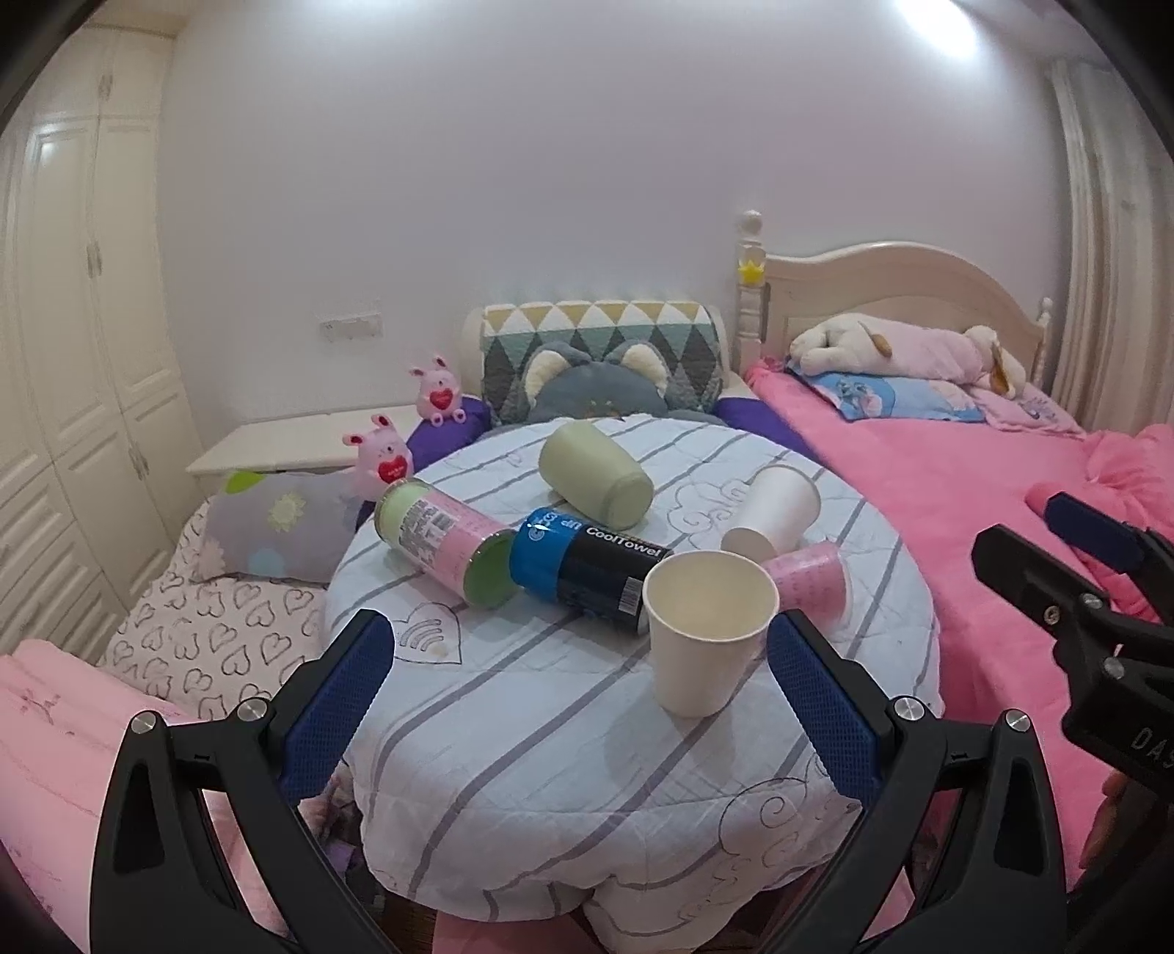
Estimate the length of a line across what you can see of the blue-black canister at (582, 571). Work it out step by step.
Real span ≈ 5.9 cm
Opposite edges: (570, 605), (600, 526)
Span in pixels = √((600 - 570)² + (605 - 526)²) = 85 px
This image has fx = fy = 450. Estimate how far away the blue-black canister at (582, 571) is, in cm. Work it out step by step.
Depth = focal length · real span / span in pixels = 450 · 5.9 / 85 = 31.2 cm
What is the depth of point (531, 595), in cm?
34.5
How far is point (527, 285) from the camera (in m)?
1.27
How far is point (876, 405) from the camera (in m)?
1.00
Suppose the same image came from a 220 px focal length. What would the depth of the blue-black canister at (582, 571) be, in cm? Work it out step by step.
Depth = focal length · real span / span in pixels = 220 · 5.9 / 85 = 15.3 cm
